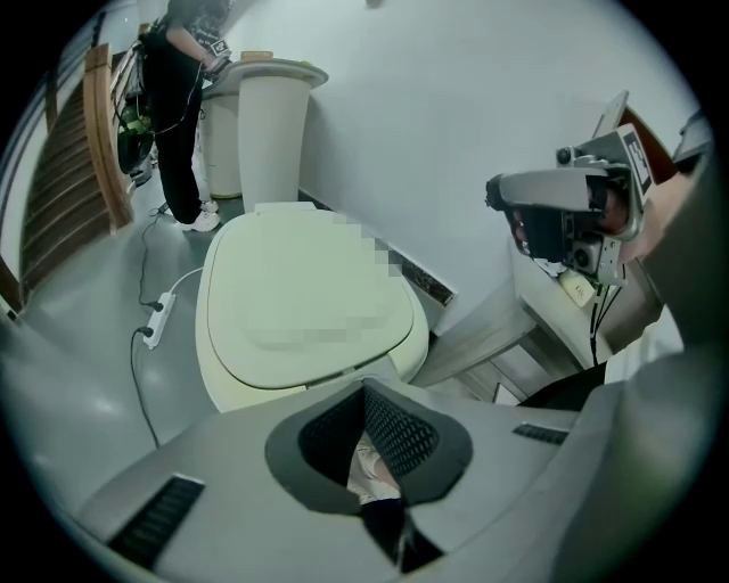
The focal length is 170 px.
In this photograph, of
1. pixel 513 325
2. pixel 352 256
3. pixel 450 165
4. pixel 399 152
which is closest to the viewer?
pixel 352 256

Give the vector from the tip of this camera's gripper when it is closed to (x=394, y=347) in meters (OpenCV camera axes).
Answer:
(0.017, -0.006, 0.028)

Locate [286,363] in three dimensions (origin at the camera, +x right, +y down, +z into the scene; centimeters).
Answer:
(-5.3, 5.0, 10.7)

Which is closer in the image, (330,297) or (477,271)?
(330,297)

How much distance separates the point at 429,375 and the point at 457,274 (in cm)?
44.6

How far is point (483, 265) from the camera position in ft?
2.036

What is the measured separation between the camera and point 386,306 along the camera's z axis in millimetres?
162

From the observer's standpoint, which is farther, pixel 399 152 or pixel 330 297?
pixel 399 152

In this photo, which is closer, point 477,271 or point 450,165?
point 450,165

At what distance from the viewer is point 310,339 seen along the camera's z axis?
0.122m

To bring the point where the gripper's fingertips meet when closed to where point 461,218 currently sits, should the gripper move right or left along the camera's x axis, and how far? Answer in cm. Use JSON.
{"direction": "right", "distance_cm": 37.4}

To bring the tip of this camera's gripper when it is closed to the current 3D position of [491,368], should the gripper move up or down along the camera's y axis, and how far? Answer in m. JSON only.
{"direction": "down", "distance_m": 0.298}

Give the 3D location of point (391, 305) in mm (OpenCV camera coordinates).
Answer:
(26, 14, 164)

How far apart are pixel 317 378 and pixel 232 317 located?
3.22 inches

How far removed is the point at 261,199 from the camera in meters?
0.698

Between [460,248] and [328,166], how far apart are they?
0.857m

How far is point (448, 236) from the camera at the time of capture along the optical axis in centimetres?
66.6

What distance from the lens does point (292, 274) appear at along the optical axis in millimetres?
158

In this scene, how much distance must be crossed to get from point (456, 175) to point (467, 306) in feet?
1.875

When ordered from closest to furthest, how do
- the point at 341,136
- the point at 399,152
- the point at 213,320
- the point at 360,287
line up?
the point at 213,320 → the point at 360,287 → the point at 399,152 → the point at 341,136

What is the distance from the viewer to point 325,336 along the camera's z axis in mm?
127

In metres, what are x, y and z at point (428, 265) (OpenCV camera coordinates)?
(0.309, -0.124, 0.794)

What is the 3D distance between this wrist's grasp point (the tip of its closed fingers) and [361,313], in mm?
53

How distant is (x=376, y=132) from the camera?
611 mm

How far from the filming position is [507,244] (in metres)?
0.518

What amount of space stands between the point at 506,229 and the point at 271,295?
0.736 m

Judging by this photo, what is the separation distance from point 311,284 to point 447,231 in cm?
68.4
